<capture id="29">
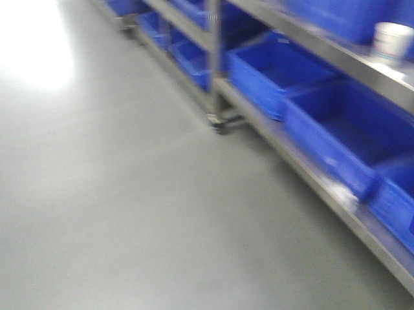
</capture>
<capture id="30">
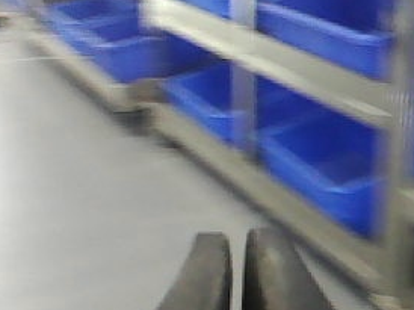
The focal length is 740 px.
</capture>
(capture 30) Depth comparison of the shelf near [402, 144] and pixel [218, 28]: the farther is pixel [218, 28].
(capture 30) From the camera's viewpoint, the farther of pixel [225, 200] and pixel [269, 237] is pixel [225, 200].
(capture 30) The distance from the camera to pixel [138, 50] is 2.98 meters.
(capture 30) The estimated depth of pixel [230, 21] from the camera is 2.34 meters.
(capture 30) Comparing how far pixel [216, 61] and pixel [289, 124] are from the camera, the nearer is pixel [289, 124].
